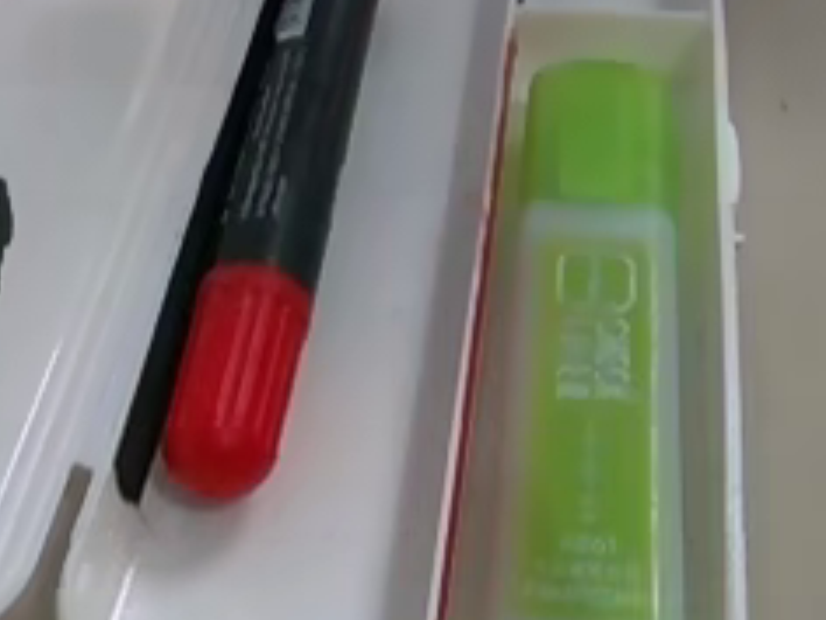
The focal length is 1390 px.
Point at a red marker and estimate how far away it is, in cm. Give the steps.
Location: (271, 211)
Edges: (226, 202), (328, 227)
Apparent span = sqrt((328 - 226)^2 + (227 - 202)^2) = 105 px
Actual span ≈ 1.7 cm
Depth = focal length * actual span / apparent span = 1390 * 1.7 / 105 = 22.5 cm
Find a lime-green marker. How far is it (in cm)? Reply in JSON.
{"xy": [600, 355], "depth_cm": 19.9}
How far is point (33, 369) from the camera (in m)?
0.197
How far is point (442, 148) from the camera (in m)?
0.249
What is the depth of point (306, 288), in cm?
21.4
